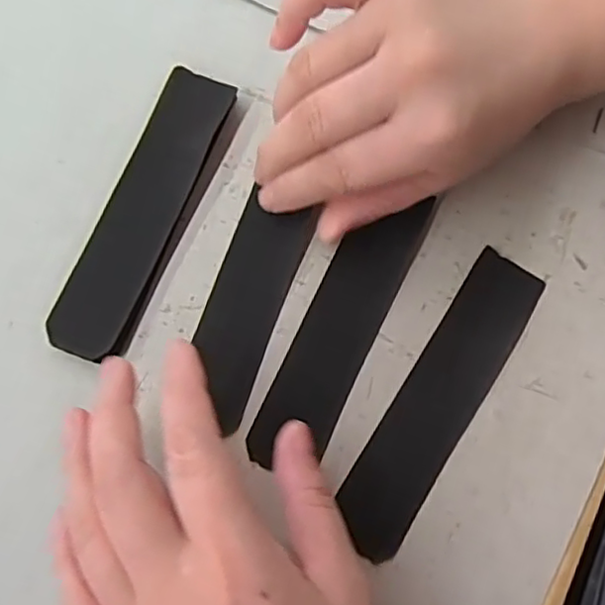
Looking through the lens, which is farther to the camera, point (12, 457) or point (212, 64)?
point (212, 64)

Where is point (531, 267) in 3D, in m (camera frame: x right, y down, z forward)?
(0.103, -0.016, 0.288)

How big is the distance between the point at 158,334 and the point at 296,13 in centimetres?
14.4

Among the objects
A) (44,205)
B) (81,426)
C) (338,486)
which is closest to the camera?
(81,426)

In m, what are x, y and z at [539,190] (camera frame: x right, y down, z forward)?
(0.109, -0.052, 0.296)

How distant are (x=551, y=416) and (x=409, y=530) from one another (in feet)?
0.25

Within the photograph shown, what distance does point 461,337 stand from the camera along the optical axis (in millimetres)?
280

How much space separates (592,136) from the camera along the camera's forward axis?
30.1cm

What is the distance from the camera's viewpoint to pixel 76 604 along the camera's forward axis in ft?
0.72

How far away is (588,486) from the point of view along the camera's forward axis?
0.26 metres

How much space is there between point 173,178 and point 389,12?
0.12m

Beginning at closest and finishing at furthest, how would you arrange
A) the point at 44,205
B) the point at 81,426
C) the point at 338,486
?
the point at 81,426, the point at 338,486, the point at 44,205

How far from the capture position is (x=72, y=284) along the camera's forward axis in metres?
0.28

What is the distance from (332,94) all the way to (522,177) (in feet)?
0.36

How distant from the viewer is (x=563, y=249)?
0.954 feet

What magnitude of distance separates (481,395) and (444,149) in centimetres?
10.5

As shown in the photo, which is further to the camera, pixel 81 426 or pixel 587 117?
pixel 587 117

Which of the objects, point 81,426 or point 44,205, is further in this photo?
point 44,205

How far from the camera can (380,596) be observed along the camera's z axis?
0.26m

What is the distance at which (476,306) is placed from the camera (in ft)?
0.93

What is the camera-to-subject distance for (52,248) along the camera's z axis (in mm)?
288

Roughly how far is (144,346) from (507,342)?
0.16m

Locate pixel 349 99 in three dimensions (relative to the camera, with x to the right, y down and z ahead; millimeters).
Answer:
(17, -75, 237)
